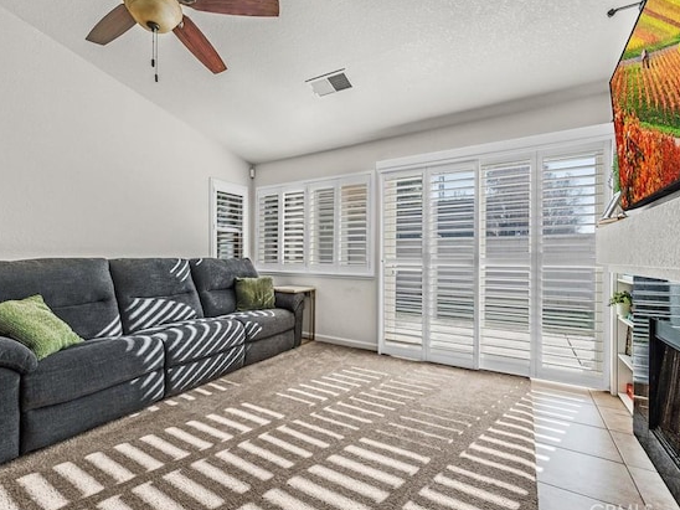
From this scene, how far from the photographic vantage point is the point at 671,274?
1226mm

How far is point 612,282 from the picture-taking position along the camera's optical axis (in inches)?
115

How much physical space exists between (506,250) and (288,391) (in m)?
2.26

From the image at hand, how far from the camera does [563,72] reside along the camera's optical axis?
285 cm

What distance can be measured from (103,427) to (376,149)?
3543 mm

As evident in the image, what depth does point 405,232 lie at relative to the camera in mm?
3830

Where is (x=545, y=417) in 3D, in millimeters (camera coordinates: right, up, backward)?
(1383, -1101, -2527)

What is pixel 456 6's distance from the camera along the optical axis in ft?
7.72

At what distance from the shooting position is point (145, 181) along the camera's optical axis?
3698 mm

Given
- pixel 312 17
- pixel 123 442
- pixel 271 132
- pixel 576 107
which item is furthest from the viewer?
pixel 271 132

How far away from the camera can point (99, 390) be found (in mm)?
2192

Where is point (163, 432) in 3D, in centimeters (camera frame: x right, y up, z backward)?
(-109, -109, -216)

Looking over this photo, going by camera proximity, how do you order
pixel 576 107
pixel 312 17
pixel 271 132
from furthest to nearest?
pixel 271 132
pixel 576 107
pixel 312 17

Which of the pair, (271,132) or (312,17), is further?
(271,132)

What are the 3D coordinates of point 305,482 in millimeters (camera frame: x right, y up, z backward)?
(-167, -1087, -1723)

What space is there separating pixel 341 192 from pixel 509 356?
245 centimetres

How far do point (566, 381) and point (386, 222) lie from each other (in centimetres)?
214

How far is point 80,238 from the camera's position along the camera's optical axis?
317 centimetres

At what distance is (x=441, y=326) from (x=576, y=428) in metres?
1.41

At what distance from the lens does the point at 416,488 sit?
1717 mm

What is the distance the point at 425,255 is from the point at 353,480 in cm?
238

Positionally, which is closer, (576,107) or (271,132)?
(576,107)

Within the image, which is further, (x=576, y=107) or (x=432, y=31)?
(x=576, y=107)
